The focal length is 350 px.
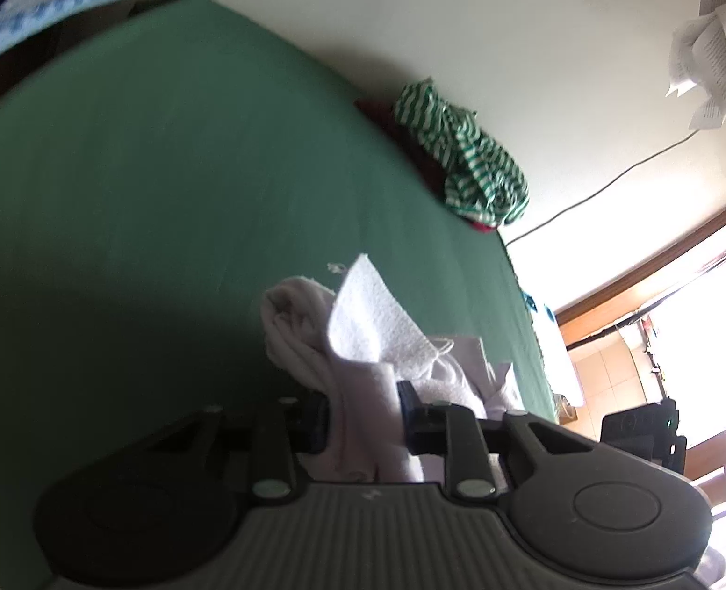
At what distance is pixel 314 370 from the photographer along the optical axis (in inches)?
4.86

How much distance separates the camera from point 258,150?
0.297 m

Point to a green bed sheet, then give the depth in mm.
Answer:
(154, 178), 201 mm

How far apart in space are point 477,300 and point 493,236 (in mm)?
282

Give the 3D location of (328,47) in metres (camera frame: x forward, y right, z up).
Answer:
(0.542, -0.069, 0.473)

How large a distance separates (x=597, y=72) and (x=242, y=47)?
2.441 ft

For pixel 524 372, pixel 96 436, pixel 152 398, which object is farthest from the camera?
pixel 524 372

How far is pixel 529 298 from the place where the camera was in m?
1.130

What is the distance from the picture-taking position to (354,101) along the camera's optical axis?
549mm

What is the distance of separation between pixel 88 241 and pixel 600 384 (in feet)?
9.437

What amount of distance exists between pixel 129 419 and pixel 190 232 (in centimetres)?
12.5

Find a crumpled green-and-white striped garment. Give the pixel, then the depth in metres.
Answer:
(467,164), 0.556 metres

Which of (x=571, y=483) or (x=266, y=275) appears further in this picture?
(x=266, y=275)

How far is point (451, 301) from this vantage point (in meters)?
0.404

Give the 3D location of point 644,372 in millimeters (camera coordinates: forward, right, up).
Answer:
(1845, 2005, -539)

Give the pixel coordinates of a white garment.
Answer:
(364, 327)

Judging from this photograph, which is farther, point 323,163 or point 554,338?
point 554,338

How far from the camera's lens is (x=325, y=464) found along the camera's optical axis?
11.5 cm

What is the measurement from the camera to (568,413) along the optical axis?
6.421 feet

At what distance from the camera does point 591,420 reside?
212.8 cm
